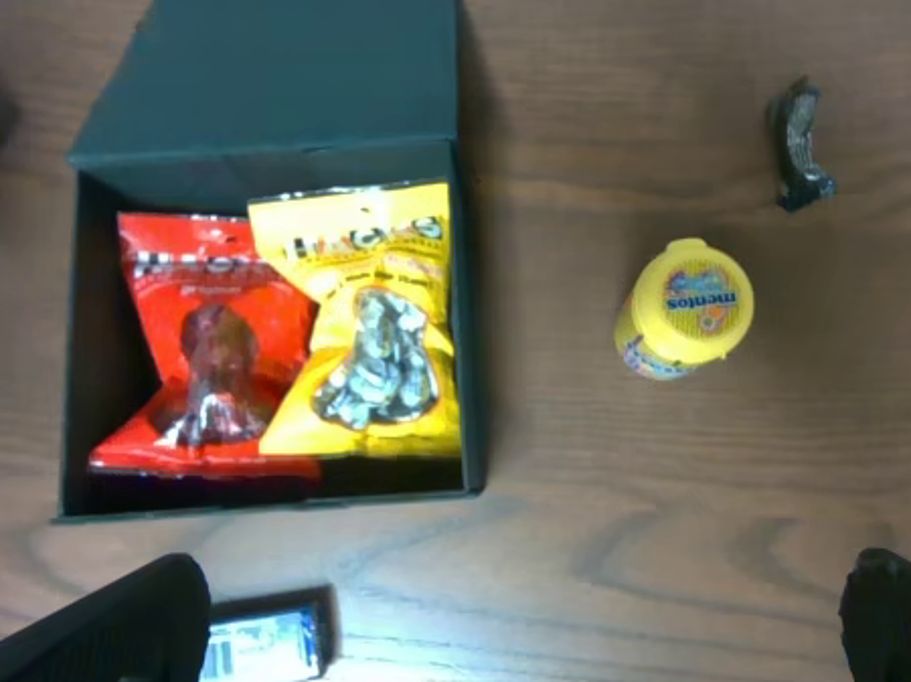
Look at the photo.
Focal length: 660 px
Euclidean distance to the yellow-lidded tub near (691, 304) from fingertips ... 235 millimetres
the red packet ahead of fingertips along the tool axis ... 254 millimetres
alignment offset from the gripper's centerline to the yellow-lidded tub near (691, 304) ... 78 millimetres to the right, 32 millimetres down
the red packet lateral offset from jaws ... 158 millimetres to the left
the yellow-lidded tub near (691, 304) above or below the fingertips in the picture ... above
